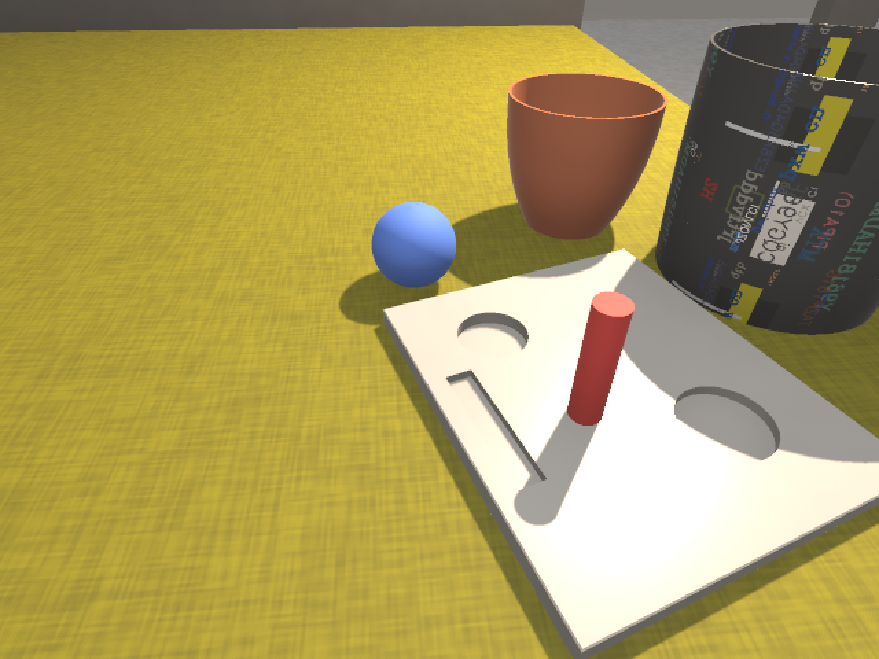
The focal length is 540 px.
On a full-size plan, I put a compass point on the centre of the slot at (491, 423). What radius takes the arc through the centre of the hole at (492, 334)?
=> 4.8 cm
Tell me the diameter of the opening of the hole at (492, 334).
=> 2.9 cm
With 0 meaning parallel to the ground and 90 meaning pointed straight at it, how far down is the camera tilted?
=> 39°
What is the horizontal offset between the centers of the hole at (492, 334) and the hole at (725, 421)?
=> 9.0 cm
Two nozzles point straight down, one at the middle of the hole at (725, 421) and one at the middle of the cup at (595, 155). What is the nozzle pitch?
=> 16.4 cm
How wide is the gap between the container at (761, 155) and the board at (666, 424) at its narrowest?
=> 0.8 cm
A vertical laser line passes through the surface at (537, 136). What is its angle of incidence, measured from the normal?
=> 87°
